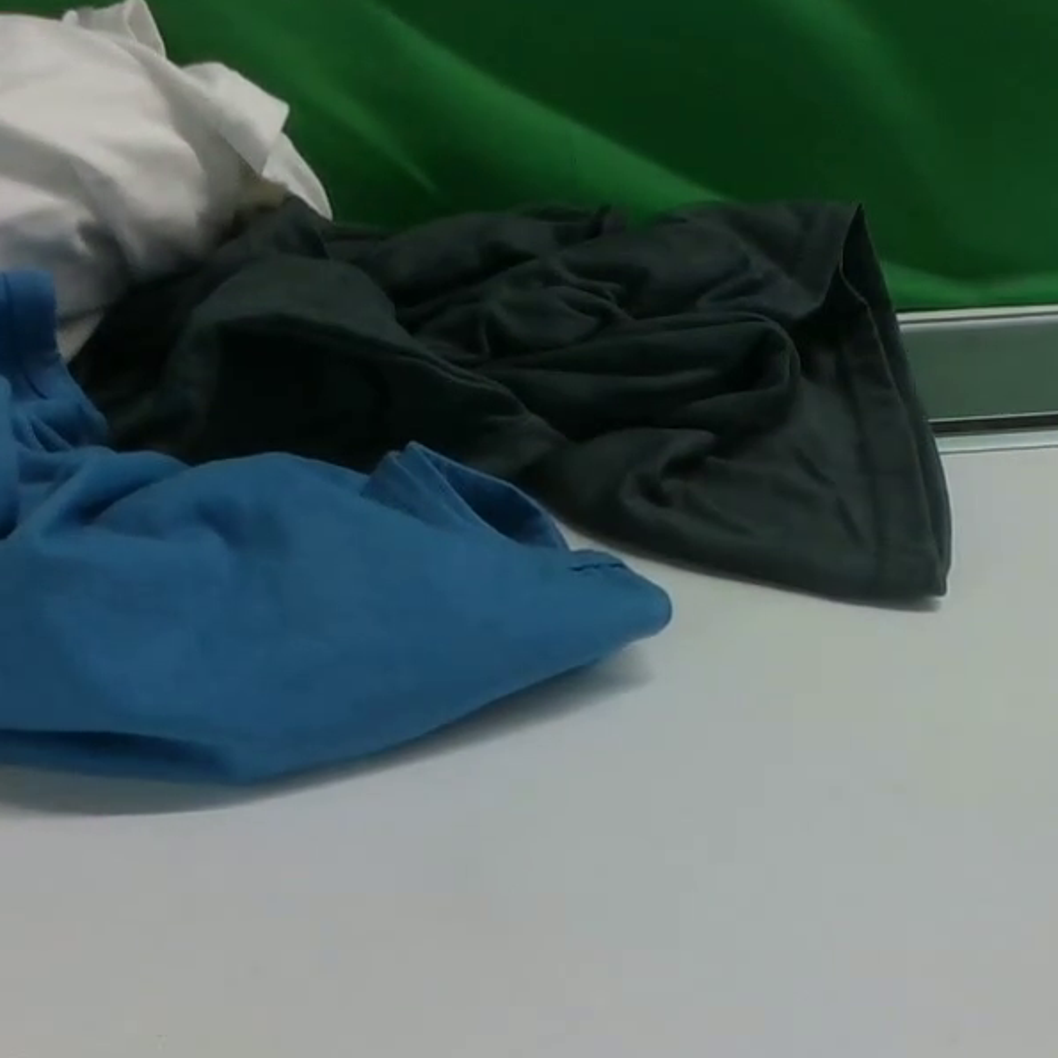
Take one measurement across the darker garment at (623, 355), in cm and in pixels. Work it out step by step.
Actual size ≈ 24.8 cm
Opposite edges: (198, 267), (926, 419)
Size in pixels = √((926 − 198)² + (419 − 267)²) = 744 px
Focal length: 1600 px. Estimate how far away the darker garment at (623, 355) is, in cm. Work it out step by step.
Depth = focal length × actual size ÷ size in pixels = 1600 × 24.8 ÷ 744 = 53.3 cm
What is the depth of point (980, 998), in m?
0.33
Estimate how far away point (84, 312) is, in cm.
54.7
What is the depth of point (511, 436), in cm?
51.0
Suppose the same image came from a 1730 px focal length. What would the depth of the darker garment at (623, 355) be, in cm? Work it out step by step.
Depth = focal length × actual size ÷ size in pixels = 1730 × 24.8 ÷ 744 = 57.7 cm
